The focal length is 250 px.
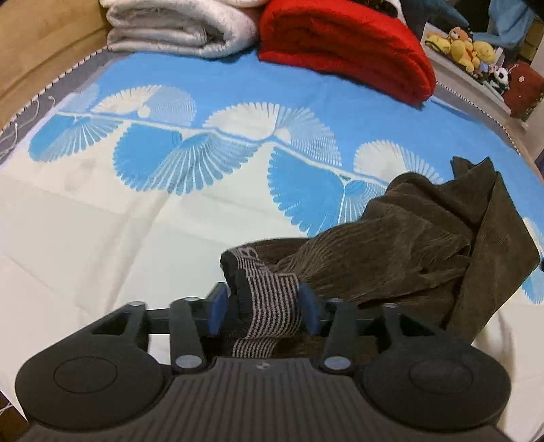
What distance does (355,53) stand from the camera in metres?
0.59

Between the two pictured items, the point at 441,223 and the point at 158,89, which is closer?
the point at 441,223

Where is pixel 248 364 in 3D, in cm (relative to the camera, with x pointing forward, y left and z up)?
(6.0, 0.4, -3.7)

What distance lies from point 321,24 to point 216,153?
506 millimetres

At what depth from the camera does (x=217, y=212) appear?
353 millimetres

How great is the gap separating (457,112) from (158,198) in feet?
3.79

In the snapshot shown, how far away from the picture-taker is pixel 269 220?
35.8 centimetres

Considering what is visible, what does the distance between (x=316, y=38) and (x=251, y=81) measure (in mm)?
249

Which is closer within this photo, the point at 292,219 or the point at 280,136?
the point at 292,219

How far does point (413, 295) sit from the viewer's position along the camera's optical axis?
300 mm

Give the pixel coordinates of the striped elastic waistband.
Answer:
[269, 306]

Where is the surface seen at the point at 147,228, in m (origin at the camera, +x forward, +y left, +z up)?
(0.324, 0.161, -0.004)

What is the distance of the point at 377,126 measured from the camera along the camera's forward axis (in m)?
0.56

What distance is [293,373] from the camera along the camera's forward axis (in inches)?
2.25

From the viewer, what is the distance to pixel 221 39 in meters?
0.60

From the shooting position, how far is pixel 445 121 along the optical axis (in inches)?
27.25

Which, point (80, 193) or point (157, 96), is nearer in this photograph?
point (80, 193)

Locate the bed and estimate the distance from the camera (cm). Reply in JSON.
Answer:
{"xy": [102, 238], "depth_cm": 30.5}

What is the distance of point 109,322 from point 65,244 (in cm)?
32.0
